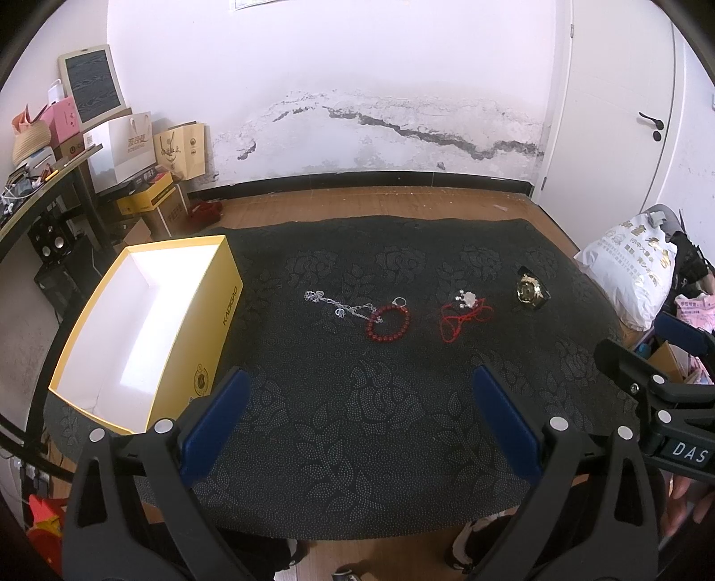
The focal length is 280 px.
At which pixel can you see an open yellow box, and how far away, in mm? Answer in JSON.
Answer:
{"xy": [134, 326], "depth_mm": 370}

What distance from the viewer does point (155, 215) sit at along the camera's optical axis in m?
1.080

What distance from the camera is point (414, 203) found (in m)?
1.541

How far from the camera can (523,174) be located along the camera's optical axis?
1.622 m

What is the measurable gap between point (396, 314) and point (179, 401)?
318 mm

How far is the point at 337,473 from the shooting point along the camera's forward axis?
251 mm

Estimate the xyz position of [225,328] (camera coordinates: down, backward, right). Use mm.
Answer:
(57, -369, -198)

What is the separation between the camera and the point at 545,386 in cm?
30.9

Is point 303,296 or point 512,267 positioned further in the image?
point 512,267

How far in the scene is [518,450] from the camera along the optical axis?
0.065 m

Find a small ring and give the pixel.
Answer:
[400,302]

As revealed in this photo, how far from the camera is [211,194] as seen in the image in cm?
157.4

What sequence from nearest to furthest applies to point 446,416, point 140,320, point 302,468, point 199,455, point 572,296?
point 199,455 → point 302,468 → point 446,416 → point 140,320 → point 572,296

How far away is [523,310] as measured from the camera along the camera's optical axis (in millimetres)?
409

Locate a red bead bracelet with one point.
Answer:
[388,323]

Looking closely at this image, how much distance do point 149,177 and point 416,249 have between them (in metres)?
1.387

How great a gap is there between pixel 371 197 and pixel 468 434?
4.888 ft

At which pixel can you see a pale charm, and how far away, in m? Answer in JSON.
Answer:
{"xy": [468, 299], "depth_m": 0.424}

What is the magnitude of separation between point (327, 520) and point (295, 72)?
1.722m

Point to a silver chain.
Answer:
[339,311]

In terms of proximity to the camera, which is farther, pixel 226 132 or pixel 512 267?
pixel 226 132

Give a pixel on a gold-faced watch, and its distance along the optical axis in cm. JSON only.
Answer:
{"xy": [530, 293], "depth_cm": 39.9}

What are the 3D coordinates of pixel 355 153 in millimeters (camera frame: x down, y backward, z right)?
(-833, -1520, -22)
